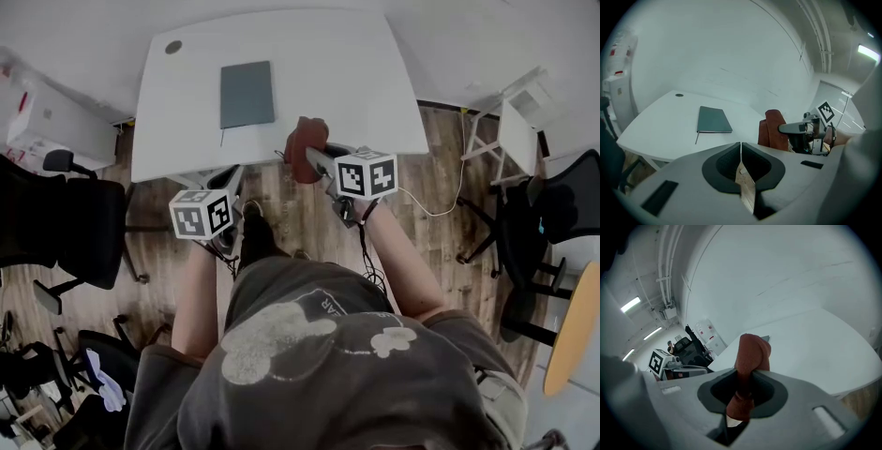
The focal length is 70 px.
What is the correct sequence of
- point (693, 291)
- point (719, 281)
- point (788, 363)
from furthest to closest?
1. point (693, 291)
2. point (719, 281)
3. point (788, 363)

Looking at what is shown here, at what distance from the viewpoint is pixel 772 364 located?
25.7 cm

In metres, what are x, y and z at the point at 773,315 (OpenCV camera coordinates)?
(0.342, -0.213, 0.635)

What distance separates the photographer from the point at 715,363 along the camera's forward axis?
52.8 centimetres

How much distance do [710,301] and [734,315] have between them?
1.935 ft

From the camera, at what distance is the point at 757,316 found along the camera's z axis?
2.444ft

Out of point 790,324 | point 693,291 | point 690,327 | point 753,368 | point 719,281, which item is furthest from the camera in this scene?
point 690,327

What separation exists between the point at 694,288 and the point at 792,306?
1.836m

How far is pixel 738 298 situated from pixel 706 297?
0.725 m

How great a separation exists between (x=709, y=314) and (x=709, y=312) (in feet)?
0.124

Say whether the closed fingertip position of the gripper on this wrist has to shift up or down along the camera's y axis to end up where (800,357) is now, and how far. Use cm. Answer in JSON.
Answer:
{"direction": "down", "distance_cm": 3.1}

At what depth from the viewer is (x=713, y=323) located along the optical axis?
137.6 centimetres

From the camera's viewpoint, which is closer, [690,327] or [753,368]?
[753,368]

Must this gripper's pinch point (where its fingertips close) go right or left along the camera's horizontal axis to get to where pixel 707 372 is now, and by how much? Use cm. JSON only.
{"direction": "left", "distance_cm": 10.0}

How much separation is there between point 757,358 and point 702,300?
156.9cm

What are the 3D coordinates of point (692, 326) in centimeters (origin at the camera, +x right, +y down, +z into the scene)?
(-195.9, -38.6, 236.1)

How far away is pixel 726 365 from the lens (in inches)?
17.38

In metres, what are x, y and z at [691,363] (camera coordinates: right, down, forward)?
(-0.959, 0.552, 1.062)

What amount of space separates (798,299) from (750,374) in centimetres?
71.0

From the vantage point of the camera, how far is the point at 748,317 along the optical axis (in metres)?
0.820

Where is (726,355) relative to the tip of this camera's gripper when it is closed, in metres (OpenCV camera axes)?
(-0.118, 0.121, 0.463)

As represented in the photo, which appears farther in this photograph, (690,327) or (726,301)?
(690,327)

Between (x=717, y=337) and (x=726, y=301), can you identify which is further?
(x=717, y=337)

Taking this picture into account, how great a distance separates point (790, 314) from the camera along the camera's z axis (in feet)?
1.761

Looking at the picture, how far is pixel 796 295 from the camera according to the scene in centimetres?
42.4

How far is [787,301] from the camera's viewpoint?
0.499m

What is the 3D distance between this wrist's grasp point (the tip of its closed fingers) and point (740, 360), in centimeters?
1.8
